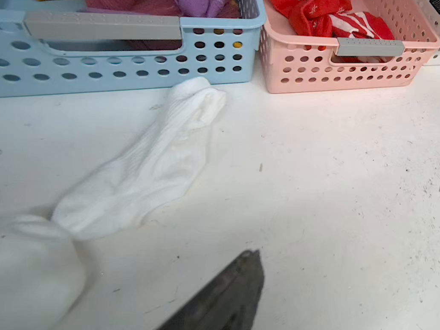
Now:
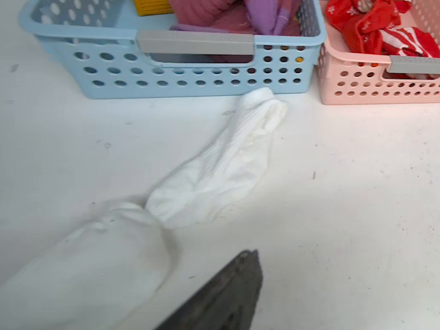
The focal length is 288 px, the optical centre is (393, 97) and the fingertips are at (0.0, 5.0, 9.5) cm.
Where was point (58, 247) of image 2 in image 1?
out of view
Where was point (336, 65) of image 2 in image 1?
[279, 49]
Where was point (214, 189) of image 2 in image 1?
[141, 191]
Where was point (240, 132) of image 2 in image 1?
[169, 126]
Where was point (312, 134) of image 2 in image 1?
[257, 125]
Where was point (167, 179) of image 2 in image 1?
[80, 184]
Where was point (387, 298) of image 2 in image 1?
[343, 284]
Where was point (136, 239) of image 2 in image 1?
[39, 256]
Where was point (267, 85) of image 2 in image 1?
[203, 74]
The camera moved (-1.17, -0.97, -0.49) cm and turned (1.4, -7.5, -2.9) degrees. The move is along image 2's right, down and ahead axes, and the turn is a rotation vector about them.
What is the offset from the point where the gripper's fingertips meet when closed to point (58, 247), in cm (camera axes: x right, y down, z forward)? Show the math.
Same point in image 1: out of view, so can't triangulate
Depth by eye: about 17.7 cm
Right of the camera: about -20.7 cm
Down from the camera: about 8.7 cm
From the fingertips = (right, down, depth) - fingertips = (-20.7, 8.7, 17.7) - (0.0, 5.0, 9.5) = (-20.7, 3.7, 8.2) cm
Would closing now pinch that exact spot? no
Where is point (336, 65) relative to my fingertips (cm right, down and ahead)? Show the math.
Same point in image 1: (279, 49)
Lens distortion: small
Corrected for the turn = (279, 49) rotated by (-1.4, 7.5, 2.9) degrees = (323, 53)
Disparity in x = 323 - 336 = -13 px
Pixels from centre = 323 - 393 = -70 px
Depth = (focal length * move right - pixels from centre * move ahead) / disparity = (288 * (-1.17) - (-70) * (-0.49)) / (-13) = (-336.96 - 34.3) / (-13) = -371.26 / (-13) = 28.6 cm
Right of the camera: about -5.7 cm
Down from the camera: about -3.0 cm
From the fingertips = (right, down, depth) - fingertips = (-5.7, -3.0, 28.6) - (0.0, 5.0, 9.5) = (-5.7, -8.0, 19.1) cm
Would closing now pinch that exact spot? no
